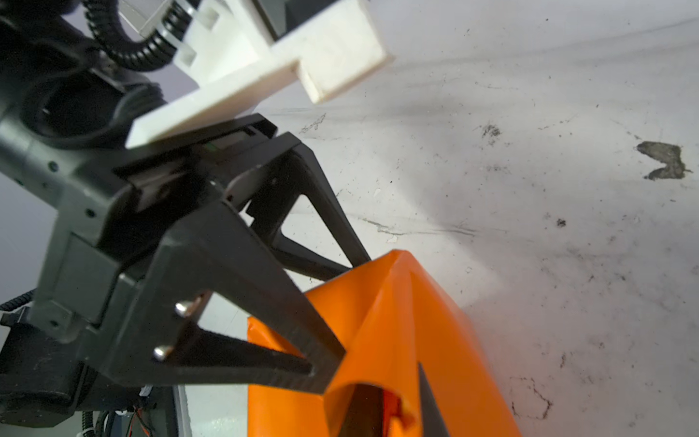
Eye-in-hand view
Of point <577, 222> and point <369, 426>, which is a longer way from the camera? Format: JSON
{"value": "point <577, 222>"}

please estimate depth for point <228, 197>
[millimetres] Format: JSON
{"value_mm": 129}

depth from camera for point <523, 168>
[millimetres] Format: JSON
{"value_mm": 245}

